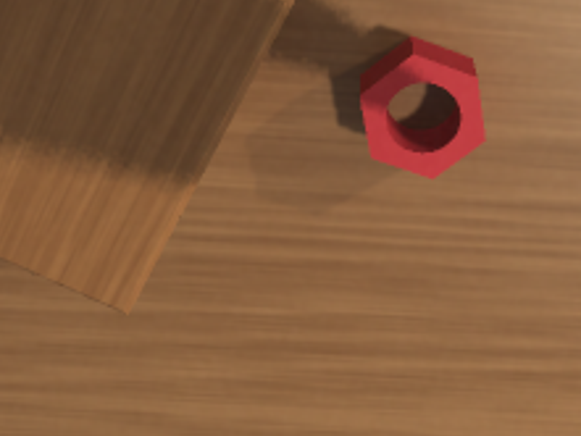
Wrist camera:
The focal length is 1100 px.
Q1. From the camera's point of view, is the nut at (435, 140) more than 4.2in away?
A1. Yes

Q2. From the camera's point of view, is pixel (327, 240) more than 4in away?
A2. Yes

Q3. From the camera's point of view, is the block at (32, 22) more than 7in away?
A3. No

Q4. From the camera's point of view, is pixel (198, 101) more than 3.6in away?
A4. Yes

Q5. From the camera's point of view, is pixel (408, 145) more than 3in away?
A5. Yes

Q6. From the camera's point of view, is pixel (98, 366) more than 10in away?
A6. No

